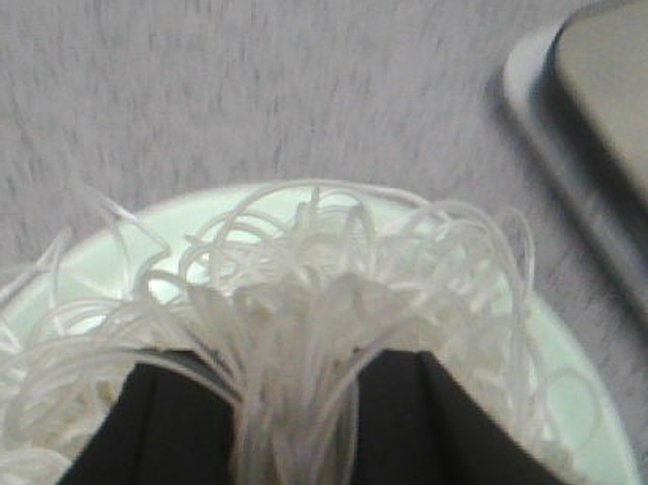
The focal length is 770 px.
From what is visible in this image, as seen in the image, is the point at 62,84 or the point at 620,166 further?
the point at 62,84

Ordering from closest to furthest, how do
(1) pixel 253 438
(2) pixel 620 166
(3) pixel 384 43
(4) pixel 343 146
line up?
(1) pixel 253 438
(2) pixel 620 166
(4) pixel 343 146
(3) pixel 384 43

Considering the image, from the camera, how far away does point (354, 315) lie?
0.12 metres

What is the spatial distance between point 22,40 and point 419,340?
0.21m

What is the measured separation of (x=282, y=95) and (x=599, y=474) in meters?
0.16

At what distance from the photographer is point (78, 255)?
23.0 cm

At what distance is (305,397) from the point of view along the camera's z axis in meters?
0.10

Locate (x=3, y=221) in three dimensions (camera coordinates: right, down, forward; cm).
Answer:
(-10.7, -0.7, 25.5)

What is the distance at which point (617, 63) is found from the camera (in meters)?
0.25

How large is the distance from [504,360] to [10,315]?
141mm

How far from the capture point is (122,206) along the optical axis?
0.851ft

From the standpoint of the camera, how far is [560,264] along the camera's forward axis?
25.7cm

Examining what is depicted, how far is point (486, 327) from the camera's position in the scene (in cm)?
22.3

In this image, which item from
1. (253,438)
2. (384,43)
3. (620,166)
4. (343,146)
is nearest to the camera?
(253,438)

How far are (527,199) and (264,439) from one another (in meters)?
0.19

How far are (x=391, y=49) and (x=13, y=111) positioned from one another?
0.14 meters

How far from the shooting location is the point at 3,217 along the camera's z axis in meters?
0.26

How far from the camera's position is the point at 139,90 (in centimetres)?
28.3

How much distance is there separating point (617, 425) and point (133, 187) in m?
0.17

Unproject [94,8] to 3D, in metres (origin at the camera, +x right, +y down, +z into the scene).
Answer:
(-0.090, -0.092, 0.299)

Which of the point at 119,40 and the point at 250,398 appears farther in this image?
the point at 119,40

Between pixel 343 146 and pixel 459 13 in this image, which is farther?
pixel 459 13

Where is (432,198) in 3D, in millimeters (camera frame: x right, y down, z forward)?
(37, -15, 268)
